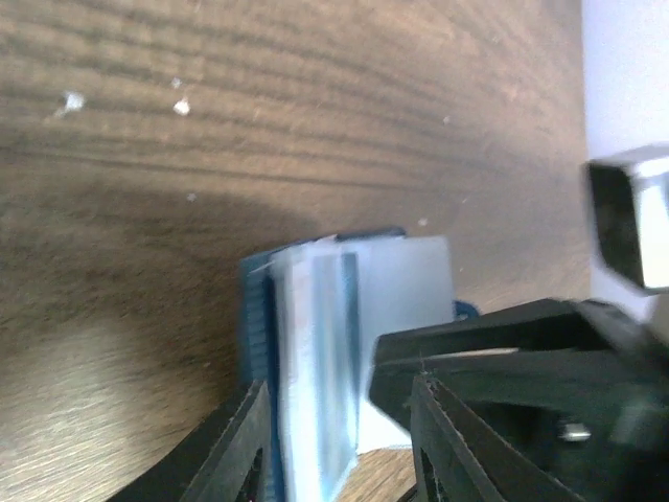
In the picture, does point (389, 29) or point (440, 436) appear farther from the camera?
point (389, 29)

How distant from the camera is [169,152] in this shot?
13.5cm

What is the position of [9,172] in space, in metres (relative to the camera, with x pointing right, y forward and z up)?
(-0.084, 0.104, 0.021)

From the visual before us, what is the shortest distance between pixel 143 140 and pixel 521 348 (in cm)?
15.2

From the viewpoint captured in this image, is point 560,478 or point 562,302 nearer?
point 560,478

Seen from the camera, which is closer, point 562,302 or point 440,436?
point 440,436

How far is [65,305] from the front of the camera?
11.3 centimetres

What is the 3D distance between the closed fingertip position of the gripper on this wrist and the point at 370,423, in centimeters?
8.2

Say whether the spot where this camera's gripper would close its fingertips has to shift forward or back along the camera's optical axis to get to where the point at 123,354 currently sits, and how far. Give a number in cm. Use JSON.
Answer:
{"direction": "forward", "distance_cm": 2.9}

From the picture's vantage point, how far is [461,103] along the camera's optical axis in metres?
0.296

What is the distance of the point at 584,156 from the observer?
0.592m

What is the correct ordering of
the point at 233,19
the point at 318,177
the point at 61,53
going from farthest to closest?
the point at 318,177, the point at 233,19, the point at 61,53

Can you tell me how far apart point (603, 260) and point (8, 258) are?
191mm

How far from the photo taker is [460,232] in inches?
11.50

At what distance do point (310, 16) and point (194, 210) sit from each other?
0.109 meters

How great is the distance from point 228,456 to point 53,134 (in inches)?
3.93

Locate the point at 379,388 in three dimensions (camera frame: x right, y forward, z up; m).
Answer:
(0.014, 0.143, -0.047)

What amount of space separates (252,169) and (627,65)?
0.679 m

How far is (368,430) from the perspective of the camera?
0.168 metres

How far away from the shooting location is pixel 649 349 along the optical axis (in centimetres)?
13.3

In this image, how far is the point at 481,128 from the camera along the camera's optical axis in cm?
32.2

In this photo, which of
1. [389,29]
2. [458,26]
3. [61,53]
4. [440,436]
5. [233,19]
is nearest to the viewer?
[440,436]

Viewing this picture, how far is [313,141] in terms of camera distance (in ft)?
0.604

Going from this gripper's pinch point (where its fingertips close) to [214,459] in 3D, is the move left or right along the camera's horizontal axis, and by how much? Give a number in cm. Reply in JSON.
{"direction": "left", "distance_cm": 1.9}

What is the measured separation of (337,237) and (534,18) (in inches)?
15.54

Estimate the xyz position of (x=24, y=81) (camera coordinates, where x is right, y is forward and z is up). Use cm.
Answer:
(-8.2, 10.6, 4.6)

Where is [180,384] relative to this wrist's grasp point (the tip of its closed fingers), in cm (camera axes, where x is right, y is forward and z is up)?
(-5.4, 4.2, -0.9)
